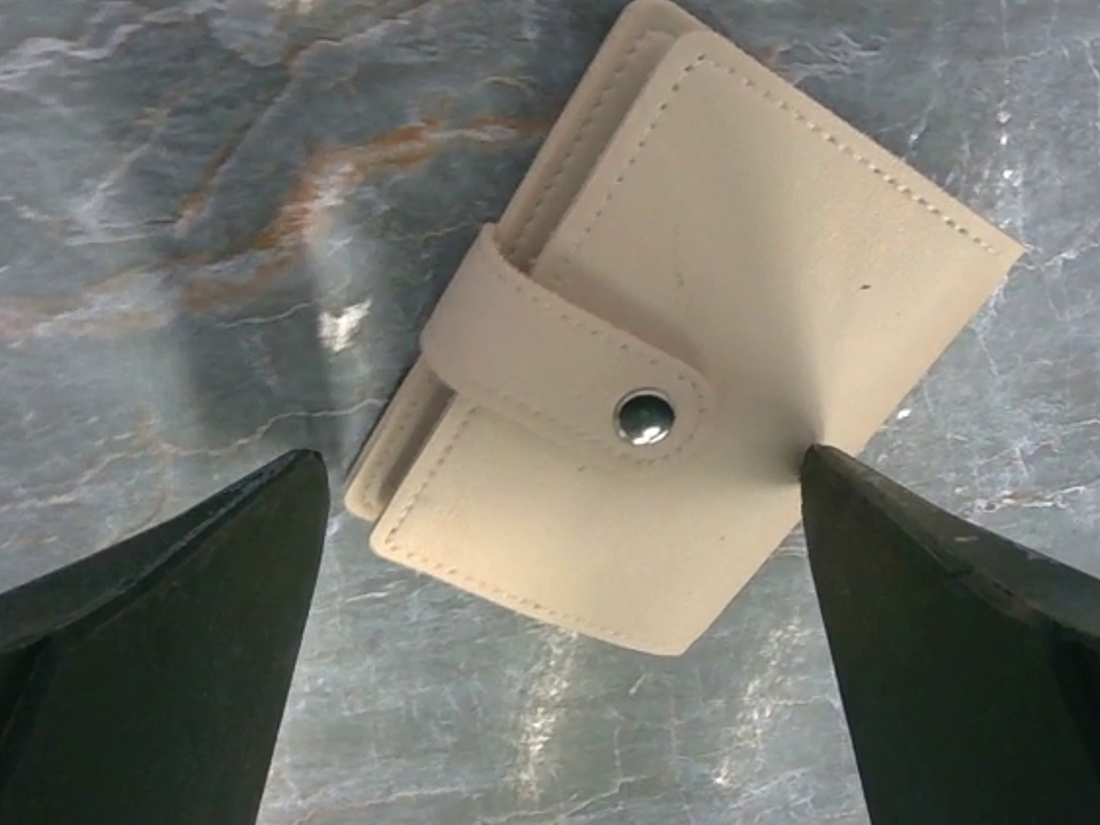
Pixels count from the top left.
**Looking at a transparency of this image from its reverse side, is the beige wallet located at (x=716, y=288) to the left or right?**
left

**From the camera's viewpoint, would 'go left of the strap located at (x=526, y=356)' be a good hint for finding the beige wallet located at (x=716, y=288)?**
no

